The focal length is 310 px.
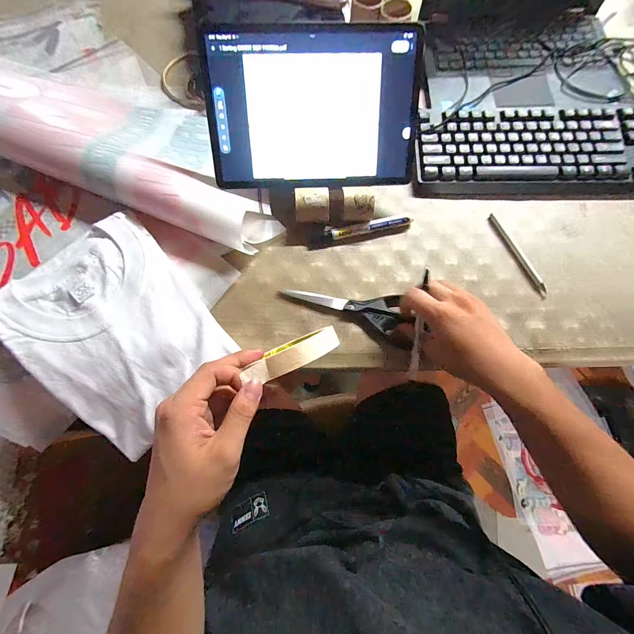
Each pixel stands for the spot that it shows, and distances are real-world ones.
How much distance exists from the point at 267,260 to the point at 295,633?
1.210 feet

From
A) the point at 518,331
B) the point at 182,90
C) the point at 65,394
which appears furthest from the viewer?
the point at 182,90

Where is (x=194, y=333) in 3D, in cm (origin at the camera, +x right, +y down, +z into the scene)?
(-14.0, 1.9, 35.0)

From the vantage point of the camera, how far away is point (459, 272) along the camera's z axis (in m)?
0.41

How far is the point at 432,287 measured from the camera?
0.33 metres

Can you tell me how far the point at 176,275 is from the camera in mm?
372

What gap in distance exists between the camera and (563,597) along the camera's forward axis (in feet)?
0.84

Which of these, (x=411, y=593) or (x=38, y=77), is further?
(x=38, y=77)

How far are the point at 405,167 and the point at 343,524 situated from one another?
44.0 cm

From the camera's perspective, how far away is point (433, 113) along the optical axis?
0.46m

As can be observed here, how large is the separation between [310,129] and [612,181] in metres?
0.43

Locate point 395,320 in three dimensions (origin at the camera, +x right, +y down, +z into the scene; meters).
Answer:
(0.095, 0.004, 0.371)

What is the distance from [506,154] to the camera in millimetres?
433

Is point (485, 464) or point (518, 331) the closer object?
point (518, 331)

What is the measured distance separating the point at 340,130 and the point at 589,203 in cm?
37.4

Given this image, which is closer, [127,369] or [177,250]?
[127,369]

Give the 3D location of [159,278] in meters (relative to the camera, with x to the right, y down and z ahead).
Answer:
(-0.190, -0.047, 0.368)

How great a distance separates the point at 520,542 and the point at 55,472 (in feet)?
4.19

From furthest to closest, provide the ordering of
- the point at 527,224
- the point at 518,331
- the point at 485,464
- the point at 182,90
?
the point at 485,464, the point at 182,90, the point at 527,224, the point at 518,331

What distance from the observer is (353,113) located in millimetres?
374

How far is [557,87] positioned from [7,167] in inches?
33.15

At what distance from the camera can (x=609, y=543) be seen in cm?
25.7

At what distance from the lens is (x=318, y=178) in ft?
1.32
